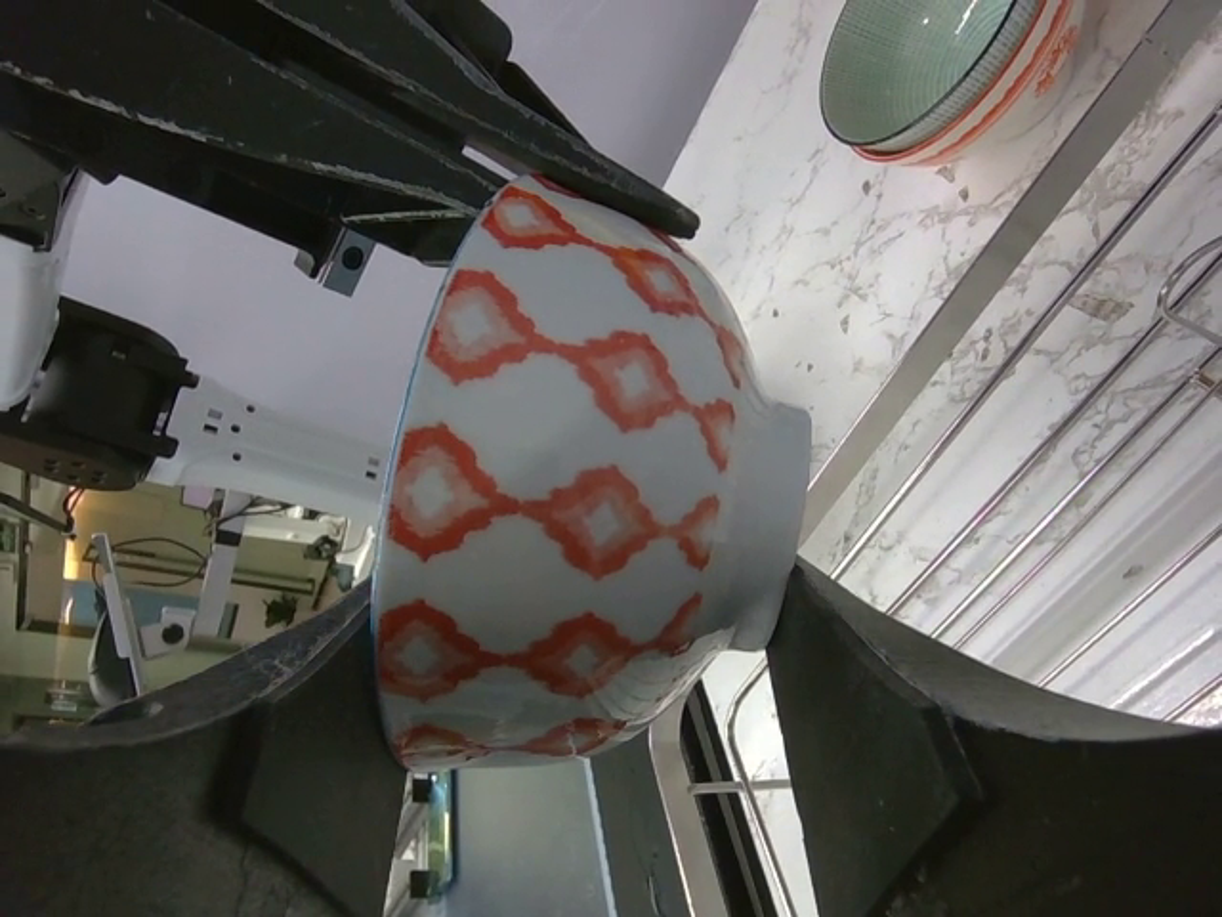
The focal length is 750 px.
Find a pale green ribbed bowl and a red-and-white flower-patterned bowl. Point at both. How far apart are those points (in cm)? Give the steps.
Pale green ribbed bowl: at (909, 65), depth ≈ 36.6 cm
Red-and-white flower-patterned bowl: at (592, 520), depth ≈ 10.3 cm
Offset in the image plane ≈ 25.4 cm
Depth offset = 36.6 - 10.3 = 26.3 cm
Distance = sqrt(offset in the image plane^2 + depth offset^2) = sqrt(25.4^2 + 26.3^2) = 36.6 cm
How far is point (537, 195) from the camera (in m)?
0.118
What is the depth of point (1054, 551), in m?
0.284
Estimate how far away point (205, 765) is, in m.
0.062
